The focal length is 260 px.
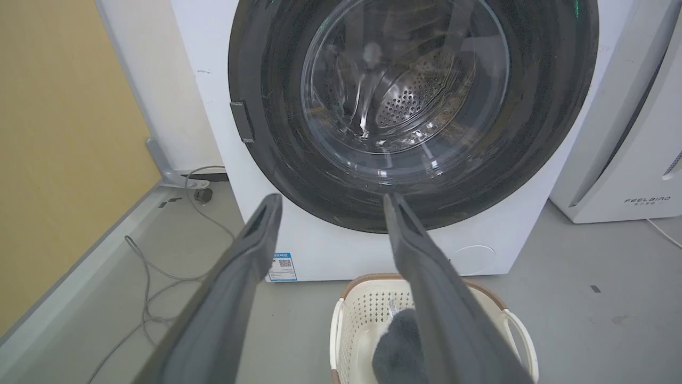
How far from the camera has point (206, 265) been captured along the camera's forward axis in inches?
30.12

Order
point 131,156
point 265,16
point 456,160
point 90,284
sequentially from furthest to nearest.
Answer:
point 131,156 > point 90,284 > point 456,160 > point 265,16

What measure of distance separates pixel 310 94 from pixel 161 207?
3.065 feet

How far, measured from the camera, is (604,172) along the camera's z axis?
0.662 meters

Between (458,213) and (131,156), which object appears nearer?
(458,213)

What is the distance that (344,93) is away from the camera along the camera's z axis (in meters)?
0.419

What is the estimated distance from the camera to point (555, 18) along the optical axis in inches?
11.56

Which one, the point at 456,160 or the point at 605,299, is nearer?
the point at 456,160

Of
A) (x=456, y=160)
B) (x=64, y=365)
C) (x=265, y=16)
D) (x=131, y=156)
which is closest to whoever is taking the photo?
(x=265, y=16)

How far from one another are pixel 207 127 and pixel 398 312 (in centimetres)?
90.9

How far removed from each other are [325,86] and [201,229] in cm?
74.0

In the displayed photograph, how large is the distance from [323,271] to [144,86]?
0.892 m

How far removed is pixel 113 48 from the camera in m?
0.801

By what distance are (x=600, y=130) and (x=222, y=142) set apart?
91.0 cm

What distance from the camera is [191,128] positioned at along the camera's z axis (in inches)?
39.02

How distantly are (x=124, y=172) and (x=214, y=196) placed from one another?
30.8cm

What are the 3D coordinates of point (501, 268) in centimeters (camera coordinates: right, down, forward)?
(39.2, 19.9, 61.6)

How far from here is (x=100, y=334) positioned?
613mm

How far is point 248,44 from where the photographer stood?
32.6cm

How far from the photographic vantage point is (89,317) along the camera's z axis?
0.651m

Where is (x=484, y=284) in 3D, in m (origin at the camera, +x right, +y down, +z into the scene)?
(0.367, 0.247, 0.642)

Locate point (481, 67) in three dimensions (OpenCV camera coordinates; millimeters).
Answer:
(214, -176, 379)

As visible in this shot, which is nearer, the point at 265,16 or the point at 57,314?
the point at 265,16
